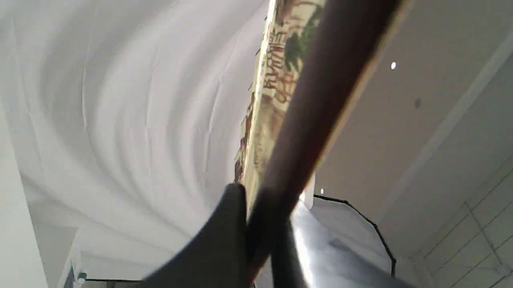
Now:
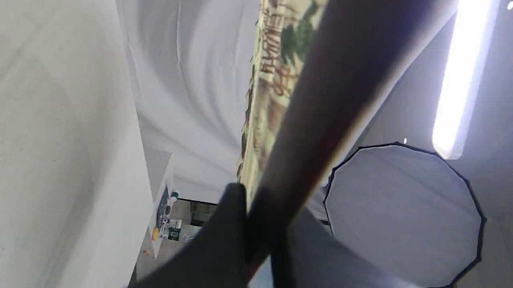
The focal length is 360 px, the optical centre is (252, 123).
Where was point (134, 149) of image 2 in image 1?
[22, 225]
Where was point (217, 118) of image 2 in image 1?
[130, 184]
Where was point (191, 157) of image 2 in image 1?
[102, 230]
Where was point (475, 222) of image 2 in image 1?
[387, 264]
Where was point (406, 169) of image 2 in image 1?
[322, 219]
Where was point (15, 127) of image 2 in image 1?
out of view
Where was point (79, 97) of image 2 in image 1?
out of view
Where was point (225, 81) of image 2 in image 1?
[137, 144]
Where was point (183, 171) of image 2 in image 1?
[93, 246]
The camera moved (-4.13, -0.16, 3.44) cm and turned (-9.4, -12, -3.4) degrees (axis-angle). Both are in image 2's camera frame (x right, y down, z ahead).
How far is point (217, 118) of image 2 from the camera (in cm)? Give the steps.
Match in image 1: (130, 184)
Lens distortion: small
Without the rotation = (130, 184) rotated by (9.4, 12, 3.4) degrees = (209, 118)
Parallax in x = 209 - 217 = -8 px, too small to triangulate
Estimated depth ≈ 188.6 cm
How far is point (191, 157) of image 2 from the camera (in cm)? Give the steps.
Match in image 1: (102, 230)
Lens distortion: small
Without the rotation = (102, 230) rotated by (9.4, 12, 3.4) degrees = (184, 158)
Parallax in x = 184 - 191 = -7 px, too small to triangulate
Estimated depth ≈ 214.9 cm
